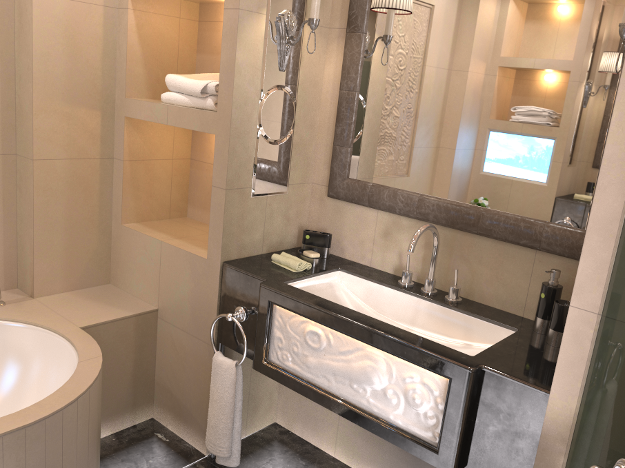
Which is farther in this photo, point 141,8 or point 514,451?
point 141,8

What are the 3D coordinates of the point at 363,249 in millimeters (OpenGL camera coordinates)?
(210, -62, -2511)

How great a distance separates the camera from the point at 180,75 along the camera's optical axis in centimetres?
253

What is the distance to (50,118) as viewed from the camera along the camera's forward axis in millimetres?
2477

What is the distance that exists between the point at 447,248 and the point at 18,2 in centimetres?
192

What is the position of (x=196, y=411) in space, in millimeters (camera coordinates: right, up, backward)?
(-488, -748, -2555)

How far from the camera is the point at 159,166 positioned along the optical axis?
2.85 metres

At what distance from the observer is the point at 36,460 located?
5.80ft

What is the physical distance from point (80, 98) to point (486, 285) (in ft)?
5.91

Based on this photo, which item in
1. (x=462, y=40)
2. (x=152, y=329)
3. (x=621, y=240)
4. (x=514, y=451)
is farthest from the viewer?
(x=621, y=240)

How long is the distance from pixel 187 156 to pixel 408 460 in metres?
1.70

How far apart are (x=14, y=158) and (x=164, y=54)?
0.78 metres

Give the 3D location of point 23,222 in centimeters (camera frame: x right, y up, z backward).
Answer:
(-123, 5, -258)

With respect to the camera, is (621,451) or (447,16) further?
(621,451)

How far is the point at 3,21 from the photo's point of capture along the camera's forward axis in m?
2.40

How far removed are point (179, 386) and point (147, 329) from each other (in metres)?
0.28

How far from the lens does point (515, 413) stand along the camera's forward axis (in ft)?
5.36

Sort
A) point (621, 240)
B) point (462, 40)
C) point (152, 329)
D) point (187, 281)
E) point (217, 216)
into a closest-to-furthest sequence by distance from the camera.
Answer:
point (462, 40), point (217, 216), point (187, 281), point (152, 329), point (621, 240)

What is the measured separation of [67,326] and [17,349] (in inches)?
8.8

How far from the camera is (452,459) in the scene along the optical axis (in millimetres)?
1721

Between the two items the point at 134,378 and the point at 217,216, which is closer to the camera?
the point at 217,216

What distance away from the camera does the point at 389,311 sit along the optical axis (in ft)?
7.48

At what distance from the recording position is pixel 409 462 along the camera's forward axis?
2.39m
